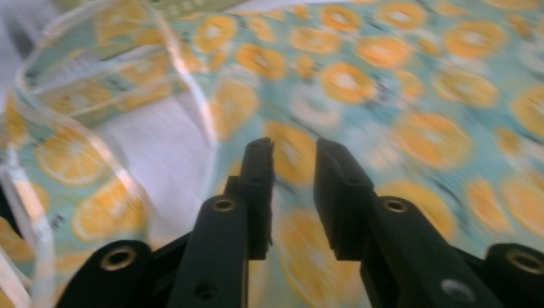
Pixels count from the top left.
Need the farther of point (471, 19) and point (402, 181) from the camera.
Point (471, 19)
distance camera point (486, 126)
20.1 cm
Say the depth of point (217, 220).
6.7 cm
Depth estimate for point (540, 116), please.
20.4 cm
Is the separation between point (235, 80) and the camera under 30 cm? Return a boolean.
True
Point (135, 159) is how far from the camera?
20.0 cm
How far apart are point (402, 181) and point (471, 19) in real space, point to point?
21.8 cm
